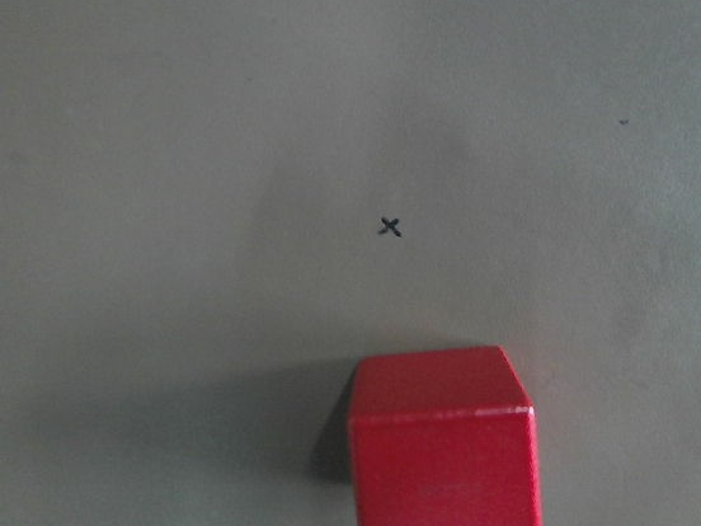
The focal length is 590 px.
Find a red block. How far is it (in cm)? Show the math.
Location: (441, 424)
Edge pixels: (351, 451), (534, 438)
Apparent span = sqrt((534 - 351)^2 + (451 - 438)^2) = 183 px
True span: about 5.0 cm
Depth = focal length * true span / apparent span = 590 * 5.0 / 183 = 16.1 cm
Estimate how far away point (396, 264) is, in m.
0.202
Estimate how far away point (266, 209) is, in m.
0.199
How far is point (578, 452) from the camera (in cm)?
21.1
